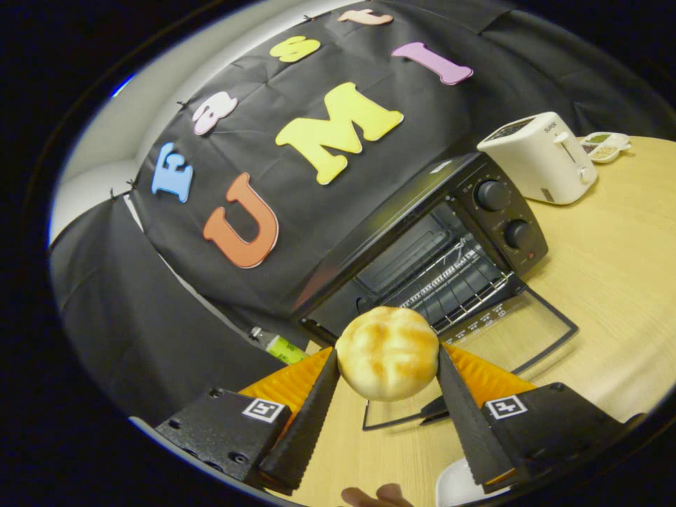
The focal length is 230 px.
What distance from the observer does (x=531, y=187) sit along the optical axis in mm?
269

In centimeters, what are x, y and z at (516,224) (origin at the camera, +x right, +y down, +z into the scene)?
(16.9, -3.5, 17.2)

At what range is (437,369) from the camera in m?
0.110

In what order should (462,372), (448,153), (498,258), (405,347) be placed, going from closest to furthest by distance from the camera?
(462,372), (405,347), (498,258), (448,153)

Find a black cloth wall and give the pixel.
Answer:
(142,317)

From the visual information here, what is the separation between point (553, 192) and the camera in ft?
0.727

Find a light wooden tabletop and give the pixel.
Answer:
[634, 282]

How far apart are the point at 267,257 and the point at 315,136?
0.402 m

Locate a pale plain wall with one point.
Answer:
(163, 91)

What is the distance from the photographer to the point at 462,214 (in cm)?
19.0

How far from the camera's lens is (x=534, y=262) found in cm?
18.4

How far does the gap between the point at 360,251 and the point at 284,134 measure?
53.7 cm

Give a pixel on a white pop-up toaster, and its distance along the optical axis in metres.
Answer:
(540, 159), 0.197 metres

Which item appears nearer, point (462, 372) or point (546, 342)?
point (462, 372)

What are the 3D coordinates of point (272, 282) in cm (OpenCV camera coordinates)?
(-19.9, 9.7, 67.3)

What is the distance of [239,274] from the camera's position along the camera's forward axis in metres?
0.702

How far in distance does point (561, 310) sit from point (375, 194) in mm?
475

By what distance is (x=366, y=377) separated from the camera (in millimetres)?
106

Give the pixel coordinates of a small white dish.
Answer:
(605,146)

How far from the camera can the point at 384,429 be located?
19.8cm

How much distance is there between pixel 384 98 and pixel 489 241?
531 millimetres

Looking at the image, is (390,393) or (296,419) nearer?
(296,419)
